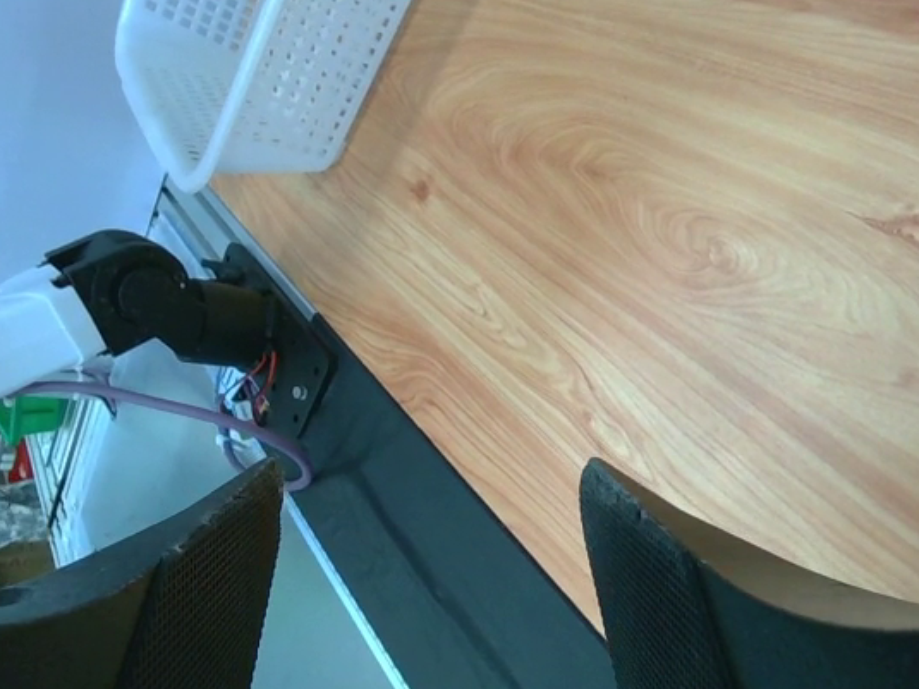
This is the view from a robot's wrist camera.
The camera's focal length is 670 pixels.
Prompt: Is the fingertip distance to the black strip at [500, 660] shorter than 0.094 m?
Response: nope

Prompt: How far are the tips of the gripper jaws from the white basket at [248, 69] (meters)?
Response: around 0.320 m

